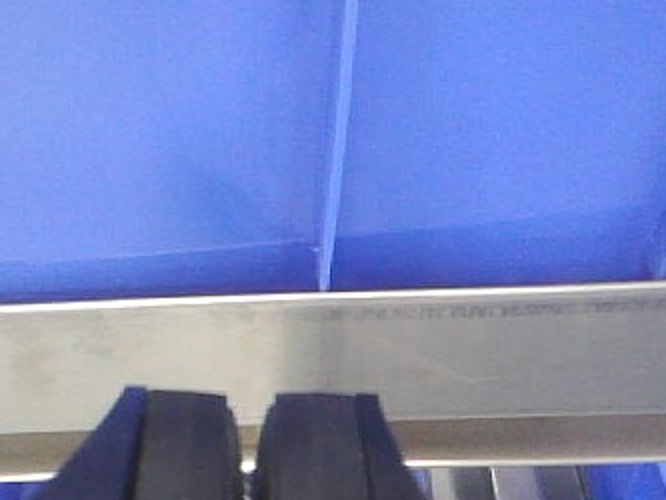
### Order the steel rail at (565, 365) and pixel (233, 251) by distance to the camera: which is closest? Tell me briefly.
Pixel (233, 251) is the nearer one.

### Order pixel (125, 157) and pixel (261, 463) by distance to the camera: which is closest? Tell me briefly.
Pixel (261, 463) is the nearer one.

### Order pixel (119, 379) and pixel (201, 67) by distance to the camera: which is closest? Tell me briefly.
Pixel (201, 67) is the nearer one.

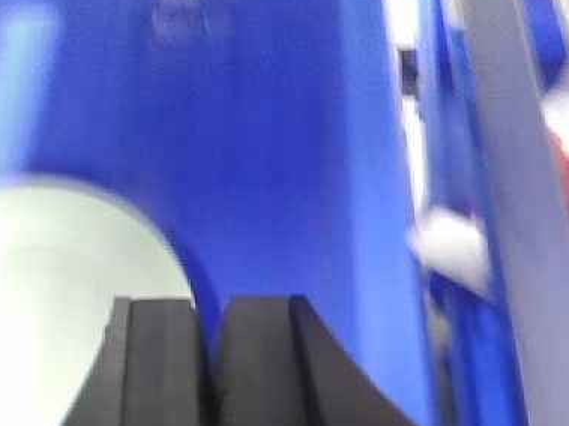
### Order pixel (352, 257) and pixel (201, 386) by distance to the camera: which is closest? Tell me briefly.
Pixel (201, 386) is the nearer one.

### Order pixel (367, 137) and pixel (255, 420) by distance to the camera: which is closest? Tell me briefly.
Pixel (255, 420) is the nearer one.

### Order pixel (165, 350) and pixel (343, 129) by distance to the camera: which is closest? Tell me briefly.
Pixel (165, 350) is the nearer one.

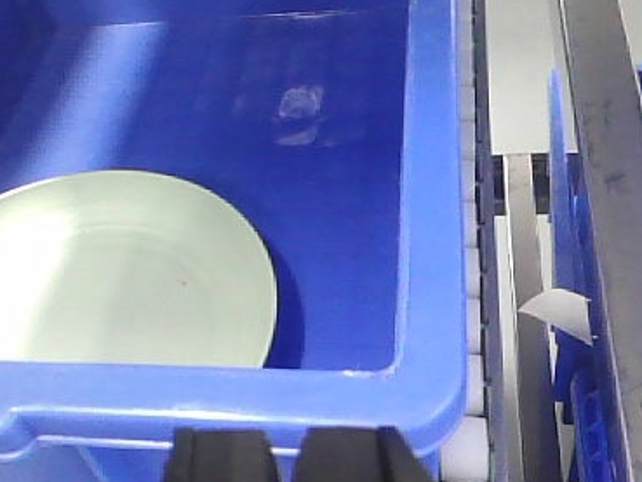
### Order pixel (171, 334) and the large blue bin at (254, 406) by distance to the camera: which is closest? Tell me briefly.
The large blue bin at (254, 406) is the nearer one.

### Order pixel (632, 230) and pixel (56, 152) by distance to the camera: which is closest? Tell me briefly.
Pixel (632, 230) is the nearer one.

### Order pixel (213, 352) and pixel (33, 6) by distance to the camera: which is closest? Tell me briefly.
Pixel (213, 352) is the nearer one.

